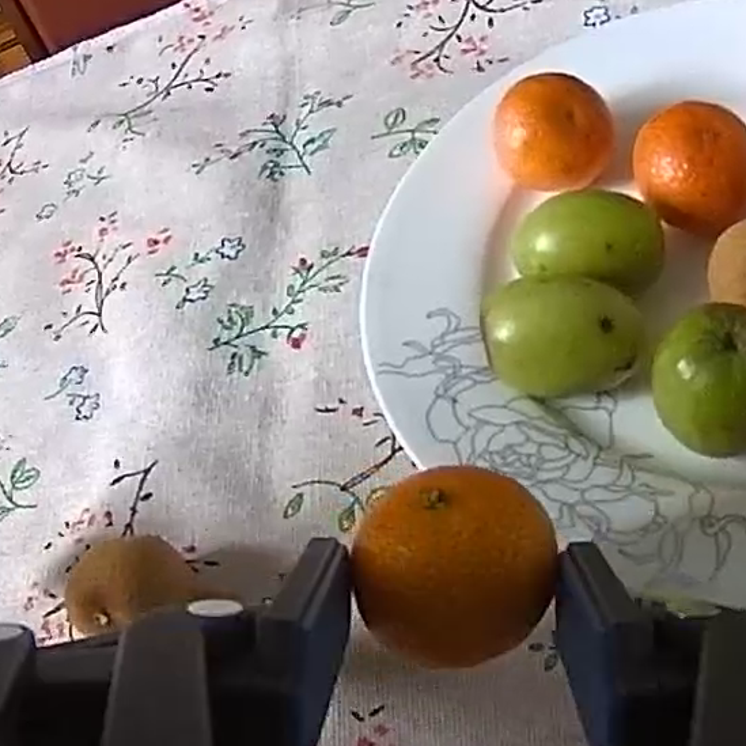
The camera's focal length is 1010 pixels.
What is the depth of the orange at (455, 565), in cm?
14.1
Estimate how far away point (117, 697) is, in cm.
7.8
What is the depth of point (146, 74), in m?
0.40
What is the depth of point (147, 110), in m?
0.38
